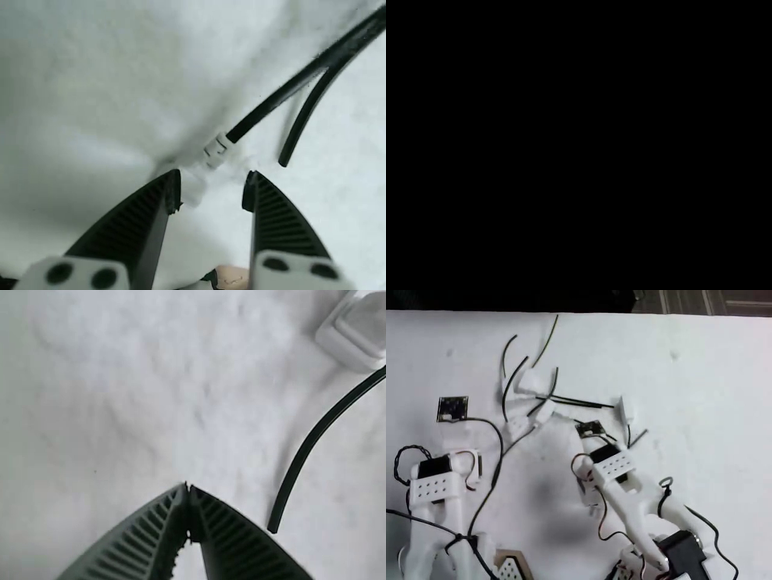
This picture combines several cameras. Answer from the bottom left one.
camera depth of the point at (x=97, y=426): 171mm.
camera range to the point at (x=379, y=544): 161mm.
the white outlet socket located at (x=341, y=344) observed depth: 139mm.
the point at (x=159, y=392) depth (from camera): 167mm.
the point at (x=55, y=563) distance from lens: 178mm.
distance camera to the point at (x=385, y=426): 157mm.
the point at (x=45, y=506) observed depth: 177mm.
